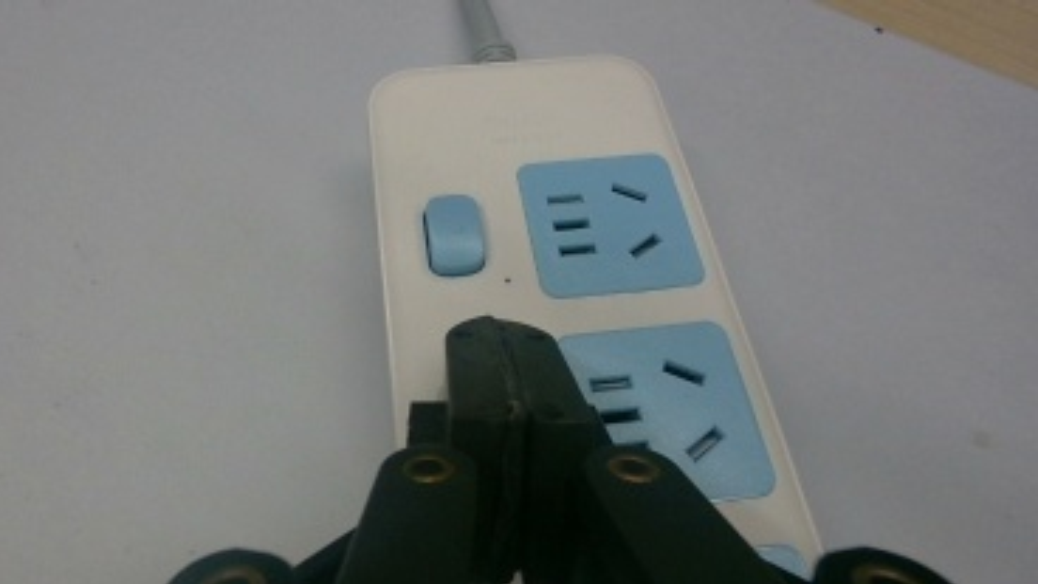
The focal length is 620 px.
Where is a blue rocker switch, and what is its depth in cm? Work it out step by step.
Position in the image: (452, 235)
Endpoints: (424, 235), (483, 235)
Size in pixels = 483 - 424 = 59 px
Physical size ~ 1.2 cm
Distance = focal length * physical size / size in pixels = 620 * 1.2 / 59 = 12.6 cm
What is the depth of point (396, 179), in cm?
13.5
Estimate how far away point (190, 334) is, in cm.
15.0
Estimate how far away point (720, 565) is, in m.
0.056
